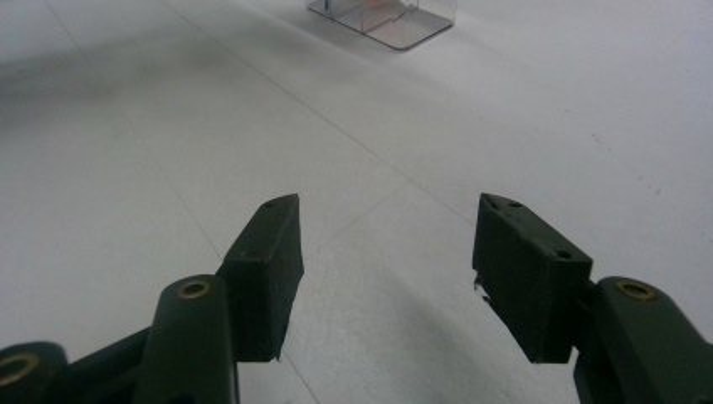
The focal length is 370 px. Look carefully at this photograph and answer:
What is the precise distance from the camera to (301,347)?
13.6cm

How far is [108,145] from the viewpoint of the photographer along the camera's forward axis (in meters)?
0.23

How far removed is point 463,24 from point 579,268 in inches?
10.17

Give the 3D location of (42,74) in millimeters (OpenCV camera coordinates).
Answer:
(-258, -104, 300)

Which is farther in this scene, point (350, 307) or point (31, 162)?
point (31, 162)

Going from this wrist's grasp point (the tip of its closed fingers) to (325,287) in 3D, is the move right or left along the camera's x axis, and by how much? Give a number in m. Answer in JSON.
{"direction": "left", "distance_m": 0.021}

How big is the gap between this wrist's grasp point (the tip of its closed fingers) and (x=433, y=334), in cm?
5.2

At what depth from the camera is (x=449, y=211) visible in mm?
169

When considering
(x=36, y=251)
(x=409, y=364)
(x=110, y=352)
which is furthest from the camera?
(x=36, y=251)

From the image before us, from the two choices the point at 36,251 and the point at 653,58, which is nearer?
the point at 36,251

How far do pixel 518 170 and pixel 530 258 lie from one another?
0.12 m

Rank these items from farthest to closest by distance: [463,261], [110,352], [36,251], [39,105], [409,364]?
[39,105]
[36,251]
[463,261]
[409,364]
[110,352]

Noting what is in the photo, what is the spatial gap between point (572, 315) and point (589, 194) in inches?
4.71

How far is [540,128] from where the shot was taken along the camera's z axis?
196 millimetres

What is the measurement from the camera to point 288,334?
0.14 meters

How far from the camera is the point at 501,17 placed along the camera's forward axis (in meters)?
0.28

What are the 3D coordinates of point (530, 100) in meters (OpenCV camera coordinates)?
(0.102, -0.059, 0.213)

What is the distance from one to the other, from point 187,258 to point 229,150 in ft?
0.23

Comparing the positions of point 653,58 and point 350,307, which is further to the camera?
point 653,58

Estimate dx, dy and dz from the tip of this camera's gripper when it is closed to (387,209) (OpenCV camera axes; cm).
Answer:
(0.6, -0.3, 6.1)

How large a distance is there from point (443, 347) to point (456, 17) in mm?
254

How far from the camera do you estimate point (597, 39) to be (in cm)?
24.5

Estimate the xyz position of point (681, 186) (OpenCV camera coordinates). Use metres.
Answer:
(0.148, -0.007, 0.165)

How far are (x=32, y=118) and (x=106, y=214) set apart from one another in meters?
0.14

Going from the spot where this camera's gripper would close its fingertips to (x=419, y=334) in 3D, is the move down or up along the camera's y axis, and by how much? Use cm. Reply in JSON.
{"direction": "down", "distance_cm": 4.3}

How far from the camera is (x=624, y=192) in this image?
165 millimetres

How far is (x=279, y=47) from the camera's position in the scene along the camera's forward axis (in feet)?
0.93
